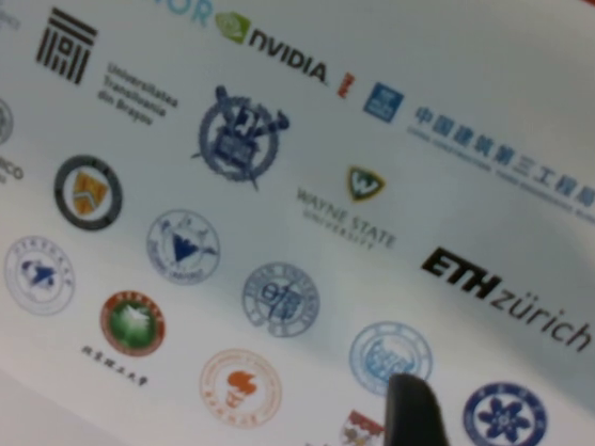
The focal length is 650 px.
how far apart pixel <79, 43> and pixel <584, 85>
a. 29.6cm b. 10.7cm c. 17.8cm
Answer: b
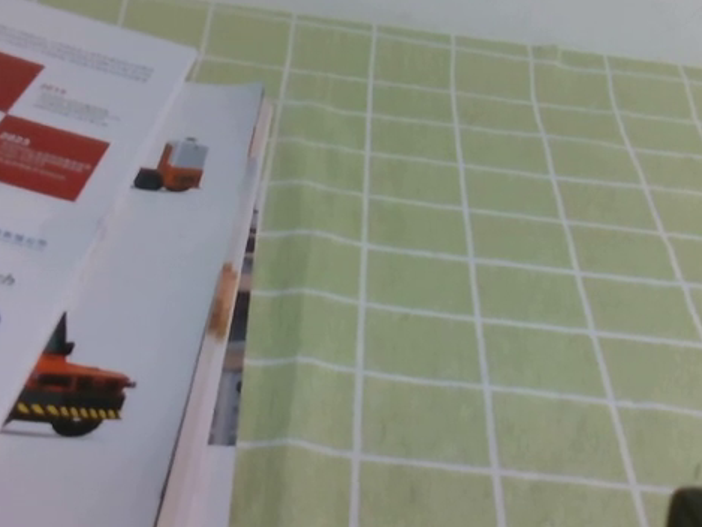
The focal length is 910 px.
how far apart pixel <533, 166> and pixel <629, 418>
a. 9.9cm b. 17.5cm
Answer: b
